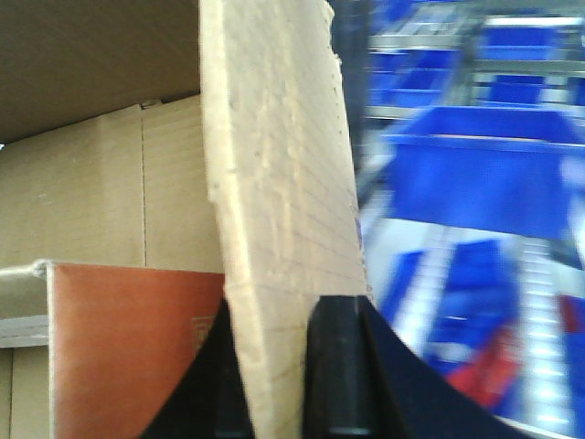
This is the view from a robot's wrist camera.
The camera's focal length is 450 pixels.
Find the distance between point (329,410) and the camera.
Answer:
7.6 cm.
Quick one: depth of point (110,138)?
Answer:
36.3 cm.
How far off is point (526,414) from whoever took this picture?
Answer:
49.0 cm.
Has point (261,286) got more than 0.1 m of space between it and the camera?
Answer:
No.
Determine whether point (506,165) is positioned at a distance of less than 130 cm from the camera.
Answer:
Yes.
